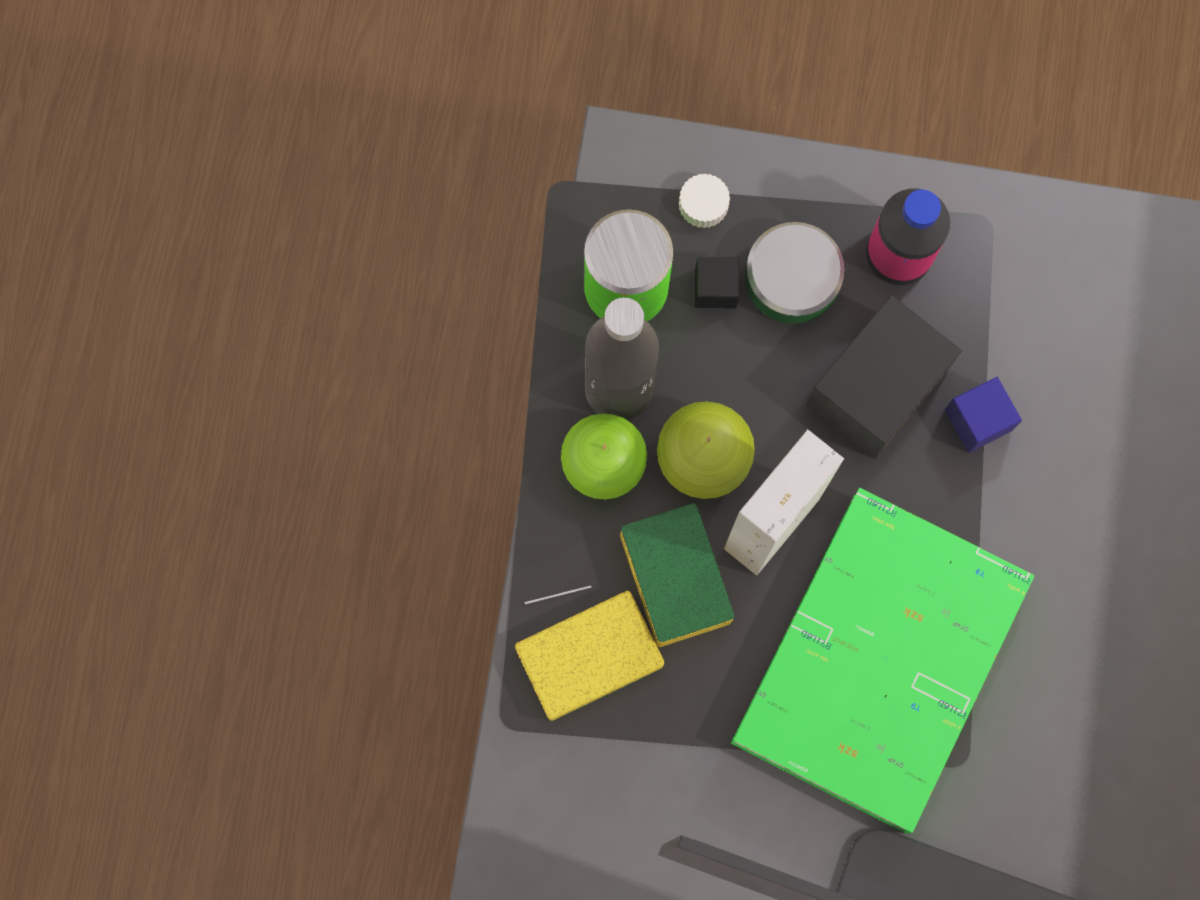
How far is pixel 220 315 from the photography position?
272.7 centimetres

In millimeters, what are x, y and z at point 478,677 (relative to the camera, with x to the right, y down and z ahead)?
(-155, 290, 2631)

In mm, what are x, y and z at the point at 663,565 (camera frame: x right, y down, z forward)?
(53, 97, 1739)

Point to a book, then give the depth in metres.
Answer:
(883, 661), 1.728 metres

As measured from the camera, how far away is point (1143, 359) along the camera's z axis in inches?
71.71

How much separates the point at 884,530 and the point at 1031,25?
129.9cm

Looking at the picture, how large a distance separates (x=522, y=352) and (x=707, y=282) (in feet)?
3.109

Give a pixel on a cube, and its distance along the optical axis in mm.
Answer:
(717, 282), 1793 mm

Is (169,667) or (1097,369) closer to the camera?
(1097,369)

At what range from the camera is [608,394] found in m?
1.715

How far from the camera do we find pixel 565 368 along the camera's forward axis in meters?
1.814

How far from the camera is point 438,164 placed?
277.3 centimetres

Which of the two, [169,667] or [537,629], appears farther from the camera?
[169,667]

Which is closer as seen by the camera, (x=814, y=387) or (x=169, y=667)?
(x=814, y=387)

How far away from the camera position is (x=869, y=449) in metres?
1.786

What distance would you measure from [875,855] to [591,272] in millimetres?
540

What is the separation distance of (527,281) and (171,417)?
499mm

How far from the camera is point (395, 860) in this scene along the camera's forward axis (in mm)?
2583

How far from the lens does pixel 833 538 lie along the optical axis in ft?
5.851
